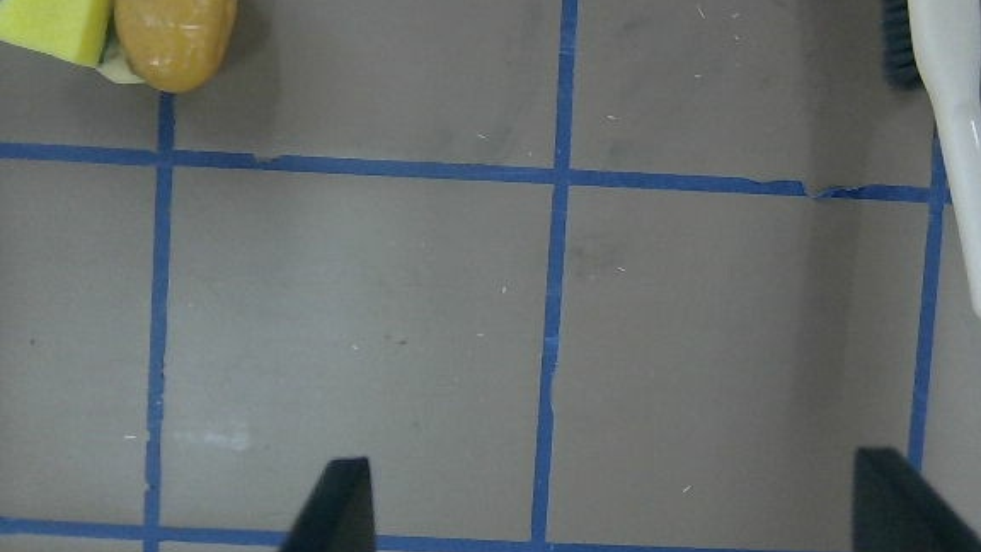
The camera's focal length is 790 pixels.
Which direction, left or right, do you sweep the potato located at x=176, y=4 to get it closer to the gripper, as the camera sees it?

Right

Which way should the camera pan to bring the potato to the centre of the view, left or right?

Left

